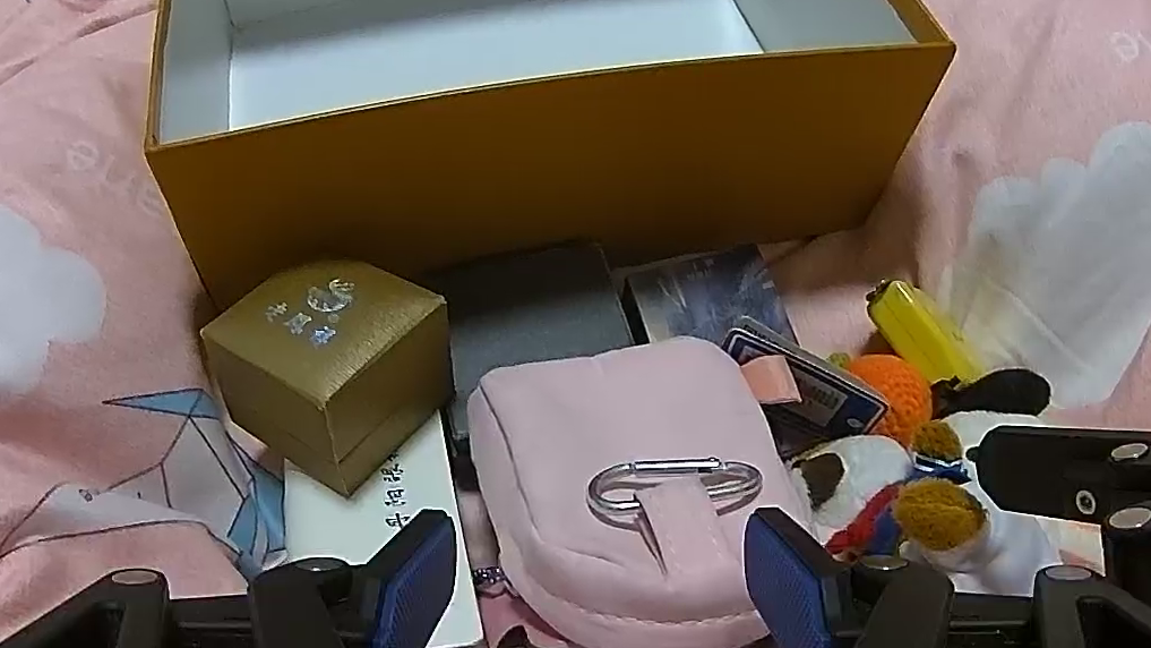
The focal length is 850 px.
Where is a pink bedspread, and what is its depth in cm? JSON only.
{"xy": [1106, 81], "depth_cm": 31.2}
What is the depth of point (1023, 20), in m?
0.34
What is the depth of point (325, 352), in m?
0.24
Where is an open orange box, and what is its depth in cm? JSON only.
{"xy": [551, 171], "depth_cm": 29.3}
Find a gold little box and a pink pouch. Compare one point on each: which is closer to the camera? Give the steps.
Gold little box: at (325, 364), depth: about 23.7 cm
Pink pouch: at (630, 466), depth: about 21.2 cm
Compare the depths: 21.2 < 23.7
Closer to the camera: pink pouch
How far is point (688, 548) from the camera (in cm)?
18.8
